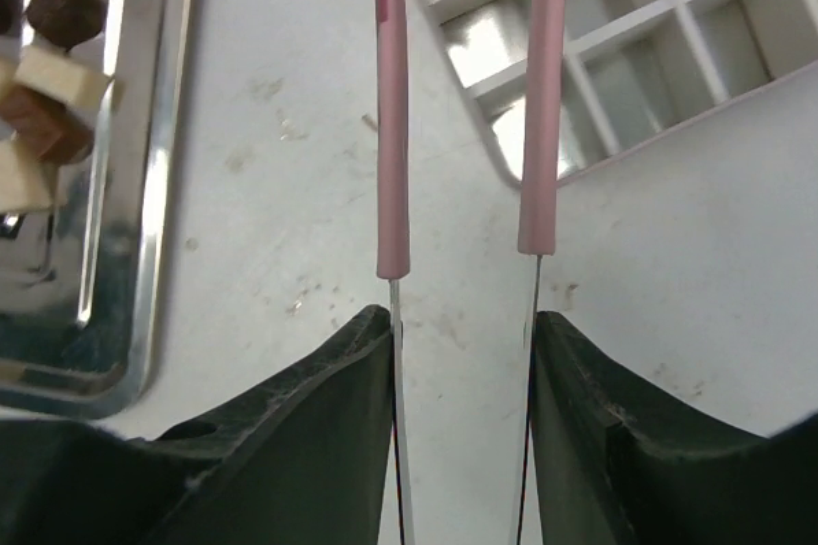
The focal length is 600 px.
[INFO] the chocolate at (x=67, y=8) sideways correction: 189 mm to the left
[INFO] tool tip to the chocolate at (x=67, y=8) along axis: 184 mm
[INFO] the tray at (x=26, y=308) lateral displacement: 229 mm to the left
